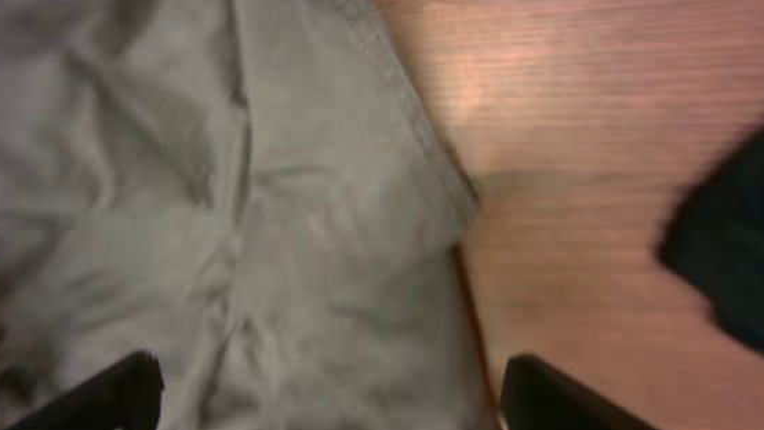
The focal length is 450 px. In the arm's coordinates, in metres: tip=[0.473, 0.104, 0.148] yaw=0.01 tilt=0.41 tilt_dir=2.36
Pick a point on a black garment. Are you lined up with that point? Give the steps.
Black garment: at (719, 247)
Going straight down, the gripper lands at: (417, 239)
Gap right in the image ≈ 0.128 m
Gap up in the image ≈ 0.008 m
Image right, in the arm's axes = (cos(yaw), sin(yaw)) = (cos(0.01), sin(0.01)) = (1.000, 0.010)
Image up, in the arm's axes = (-sin(yaw), cos(yaw)) = (-0.010, 1.000)
Move = gap right × image right + gap up × image up = 0.128 × (1.000, 0.010) + 0.008 × (-0.010, 1.000) = (0.128, 0.009) m
Target = tip + move = (0.473, 0.104) + (0.128, 0.009) = (0.601, 0.113) m
Distance to move = √(0.128² + 0.009²) = 0.128 m
Lined up (within 0.02 m)? 0.128 ≥ 0.02, so no
